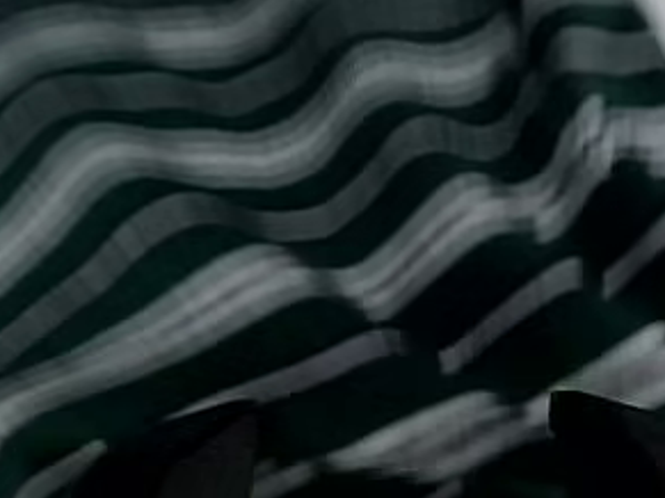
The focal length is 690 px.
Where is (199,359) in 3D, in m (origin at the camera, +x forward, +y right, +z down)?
(0.130, -0.024, 0.021)

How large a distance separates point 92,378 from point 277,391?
0.037 m

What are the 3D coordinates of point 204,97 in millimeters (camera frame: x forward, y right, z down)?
(158, -26, -32)

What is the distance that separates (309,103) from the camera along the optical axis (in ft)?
0.498

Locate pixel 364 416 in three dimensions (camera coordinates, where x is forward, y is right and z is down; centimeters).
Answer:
(12.0, 0.6, 3.0)

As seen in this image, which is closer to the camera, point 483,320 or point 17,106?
point 483,320

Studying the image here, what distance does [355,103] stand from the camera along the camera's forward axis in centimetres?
15.0

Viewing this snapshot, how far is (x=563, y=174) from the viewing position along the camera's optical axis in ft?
0.436

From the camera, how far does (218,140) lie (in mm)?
152

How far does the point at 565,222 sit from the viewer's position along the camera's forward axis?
0.129 m

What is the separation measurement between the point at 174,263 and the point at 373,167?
4.3 centimetres

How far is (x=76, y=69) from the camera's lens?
16.6 centimetres

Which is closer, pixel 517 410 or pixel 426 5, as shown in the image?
pixel 517 410

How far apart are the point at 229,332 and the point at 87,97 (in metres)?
0.064

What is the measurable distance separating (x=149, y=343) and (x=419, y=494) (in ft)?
0.189

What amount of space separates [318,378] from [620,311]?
0.056 metres

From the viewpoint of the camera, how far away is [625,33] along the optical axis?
0.475 ft

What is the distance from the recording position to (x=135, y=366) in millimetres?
135

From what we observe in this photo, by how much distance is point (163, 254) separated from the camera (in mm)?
142

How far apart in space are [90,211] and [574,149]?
3.88 inches
